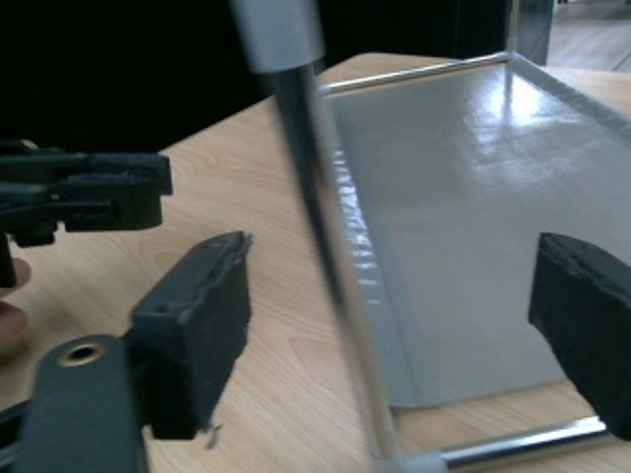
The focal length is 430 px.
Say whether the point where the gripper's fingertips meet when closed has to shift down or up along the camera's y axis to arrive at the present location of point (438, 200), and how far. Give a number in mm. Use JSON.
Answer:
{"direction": "up", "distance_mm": 34}

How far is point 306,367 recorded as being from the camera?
0.224 meters

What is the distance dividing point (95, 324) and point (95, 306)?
0.018 metres

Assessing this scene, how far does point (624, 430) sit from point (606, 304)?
0.020 m

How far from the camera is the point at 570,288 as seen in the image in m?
0.073

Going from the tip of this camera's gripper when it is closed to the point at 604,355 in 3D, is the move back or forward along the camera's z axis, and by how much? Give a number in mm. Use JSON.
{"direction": "back", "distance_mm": 45}

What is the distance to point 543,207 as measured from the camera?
0.934ft

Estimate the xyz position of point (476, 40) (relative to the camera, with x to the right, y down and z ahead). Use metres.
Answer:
(0.541, -0.661, 1.391)

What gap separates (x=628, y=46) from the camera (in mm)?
2217

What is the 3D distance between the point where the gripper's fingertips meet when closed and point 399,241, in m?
0.182

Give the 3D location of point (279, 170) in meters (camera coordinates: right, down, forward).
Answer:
(-0.033, -0.062, 0.407)

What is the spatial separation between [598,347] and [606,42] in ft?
9.927

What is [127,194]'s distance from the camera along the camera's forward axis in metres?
0.202

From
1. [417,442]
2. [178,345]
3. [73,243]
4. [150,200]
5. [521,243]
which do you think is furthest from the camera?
[73,243]

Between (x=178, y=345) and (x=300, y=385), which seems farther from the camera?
(x=300, y=385)

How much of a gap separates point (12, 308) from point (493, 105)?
434 mm

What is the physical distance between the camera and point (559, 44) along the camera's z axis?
7.944 feet

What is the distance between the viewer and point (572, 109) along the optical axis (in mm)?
391

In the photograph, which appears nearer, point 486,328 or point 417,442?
point 417,442

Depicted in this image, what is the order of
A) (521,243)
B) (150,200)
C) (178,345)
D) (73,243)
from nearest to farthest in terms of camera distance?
(178,345)
(150,200)
(521,243)
(73,243)

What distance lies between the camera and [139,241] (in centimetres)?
35.6

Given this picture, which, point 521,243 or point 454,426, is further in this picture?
point 521,243

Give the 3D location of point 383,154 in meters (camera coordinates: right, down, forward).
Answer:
(0.064, -0.076, 0.393)

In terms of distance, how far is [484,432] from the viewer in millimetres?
176

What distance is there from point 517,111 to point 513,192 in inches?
5.88

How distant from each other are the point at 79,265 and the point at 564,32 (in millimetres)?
3146

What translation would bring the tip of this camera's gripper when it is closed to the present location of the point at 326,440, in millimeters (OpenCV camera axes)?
(-14, 84, 79)
